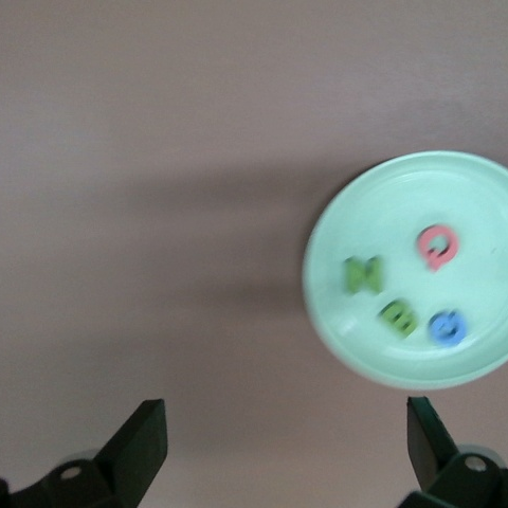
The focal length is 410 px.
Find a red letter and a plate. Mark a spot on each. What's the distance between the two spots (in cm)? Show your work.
Red letter: at (437, 247), depth ≈ 34.3 cm
Plate: at (501, 266), depth ≈ 34.2 cm
Difference across the image ≈ 5.6 cm
Depth difference = 34.3 − 34.2 = 0.1 cm
Total distance = √(difference across the image² + depth difference²) = √(5.6² + 0.1²) = 5.6 cm
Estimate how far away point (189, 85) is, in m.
0.322
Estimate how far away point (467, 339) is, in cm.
35.8
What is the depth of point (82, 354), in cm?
39.4
